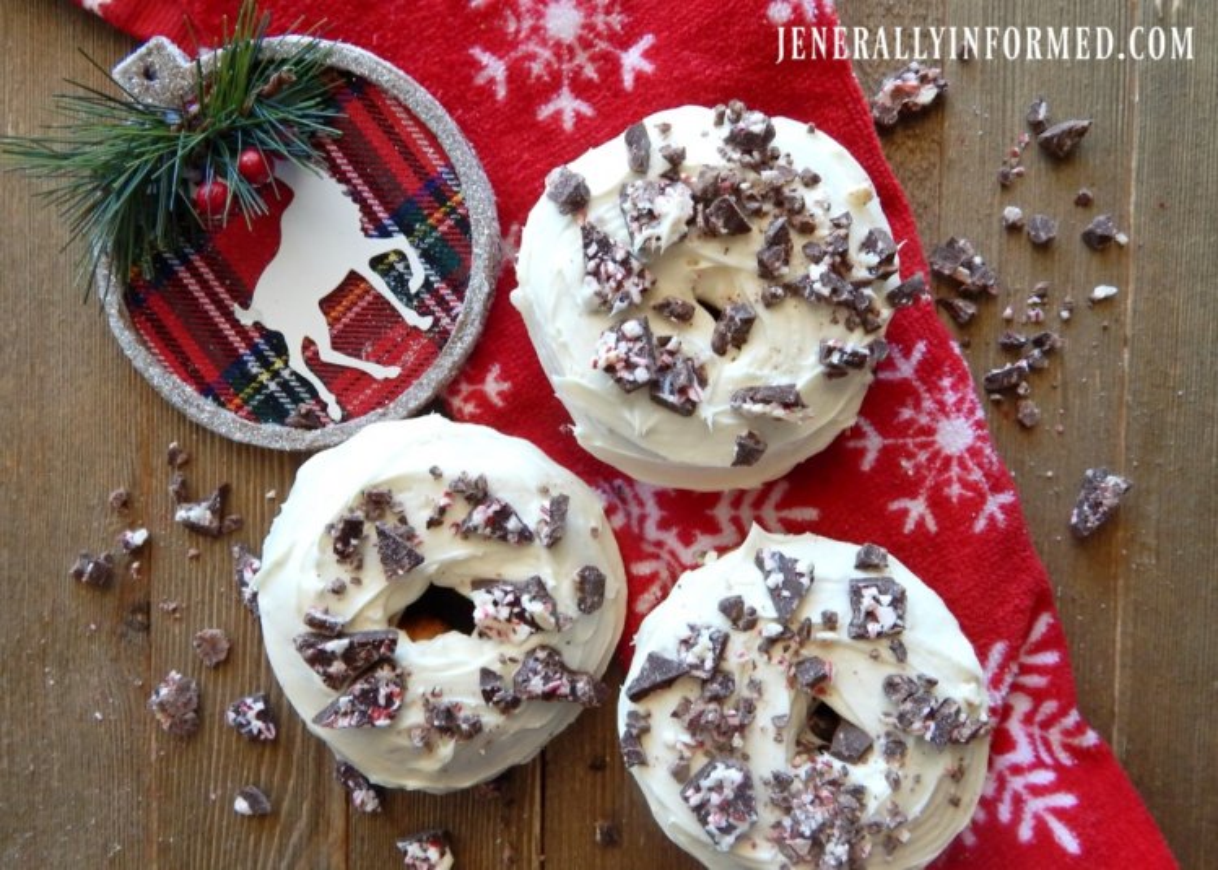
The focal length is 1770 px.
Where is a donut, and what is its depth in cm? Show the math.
Position in the image: (709, 293)
Edge pixels: (602, 459), (817, 130)
Span in the image = √((817 - 602)² + (459 - 130)²) = 393 px
Physical span ≈ 8.3 cm
Depth = focal length · physical span / span in the image = 1770 · 8.3 / 393 = 37.4 cm
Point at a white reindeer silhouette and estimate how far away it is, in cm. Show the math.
Position in the image: (321, 272)
Edge pixels: (317, 171), (334, 418)
Span in the image = √((334 - 317)² + (418 - 171)²) = 248 px
Physical span ≈ 5.7 cm
Depth = focal length · physical span / span in the image = 1770 · 5.7 / 248 = 40.7 cm
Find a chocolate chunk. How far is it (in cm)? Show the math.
Position in the image: (343, 654)
Edge pixels: (301, 657), (395, 646)
Span in the image = √((395 - 301)² + (657 - 646)²) = 95 px
Physical span ≈ 2.0 cm
Depth = focal length · physical span / span in the image = 1770 · 2.0 / 95 = 37.3 cm
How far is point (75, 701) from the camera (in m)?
0.418
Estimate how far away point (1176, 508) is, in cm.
40.4
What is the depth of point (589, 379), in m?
0.374
